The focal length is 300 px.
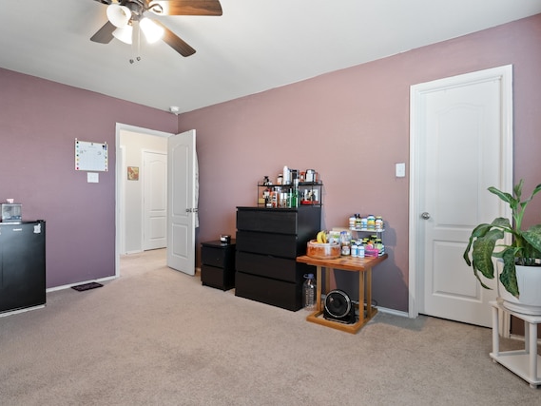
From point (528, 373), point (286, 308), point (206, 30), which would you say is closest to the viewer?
point (528, 373)

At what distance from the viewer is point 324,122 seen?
3184mm

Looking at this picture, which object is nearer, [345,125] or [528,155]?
[528,155]

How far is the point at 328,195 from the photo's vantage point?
3165 millimetres

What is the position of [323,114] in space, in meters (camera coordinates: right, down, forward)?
(0.57, -0.95, 3.19)

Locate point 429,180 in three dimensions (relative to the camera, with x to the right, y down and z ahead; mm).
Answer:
(1427, -205, 2633)

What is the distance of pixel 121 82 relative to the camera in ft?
11.7

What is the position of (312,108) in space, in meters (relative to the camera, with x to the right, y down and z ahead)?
(0.46, -1.03, 3.28)

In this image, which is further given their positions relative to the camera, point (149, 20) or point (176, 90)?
point (176, 90)

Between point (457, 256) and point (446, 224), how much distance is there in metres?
0.28

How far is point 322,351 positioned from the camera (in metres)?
2.10

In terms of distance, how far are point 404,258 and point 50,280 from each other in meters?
3.88

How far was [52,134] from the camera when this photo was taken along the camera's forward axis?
3583 millimetres

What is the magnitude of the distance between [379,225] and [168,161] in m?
3.36

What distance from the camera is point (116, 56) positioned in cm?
294

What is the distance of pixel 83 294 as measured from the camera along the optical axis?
3.45m

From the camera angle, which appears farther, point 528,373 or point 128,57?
point 128,57

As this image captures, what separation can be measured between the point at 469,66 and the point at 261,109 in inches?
87.0

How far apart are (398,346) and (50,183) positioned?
13.0 ft

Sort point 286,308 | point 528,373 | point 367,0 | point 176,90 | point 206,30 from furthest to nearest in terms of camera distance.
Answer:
point 176,90 > point 286,308 > point 206,30 > point 367,0 > point 528,373

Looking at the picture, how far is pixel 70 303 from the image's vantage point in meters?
3.13

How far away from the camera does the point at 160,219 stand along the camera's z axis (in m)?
6.58

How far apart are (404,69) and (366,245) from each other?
64.8 inches
